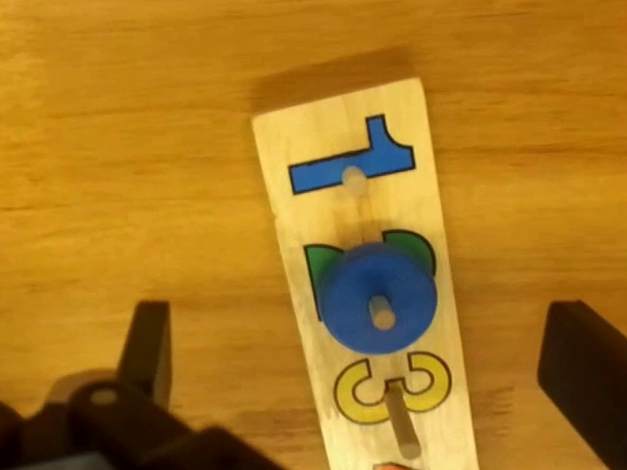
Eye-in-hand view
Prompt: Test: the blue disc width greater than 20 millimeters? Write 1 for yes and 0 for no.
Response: 1

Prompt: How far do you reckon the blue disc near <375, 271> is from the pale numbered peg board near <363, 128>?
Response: 47 millimeters

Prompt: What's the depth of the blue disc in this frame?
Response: 229 millimeters

